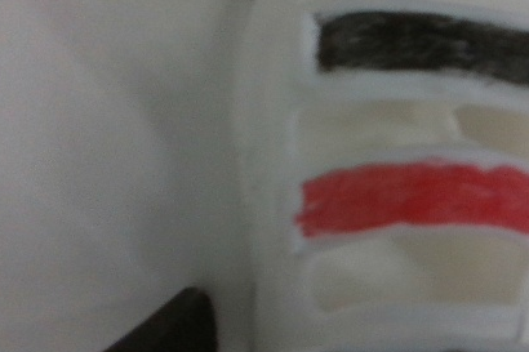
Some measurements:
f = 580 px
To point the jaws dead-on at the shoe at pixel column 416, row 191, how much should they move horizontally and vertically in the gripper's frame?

Adjust 0.2cm right and 4.4cm up.

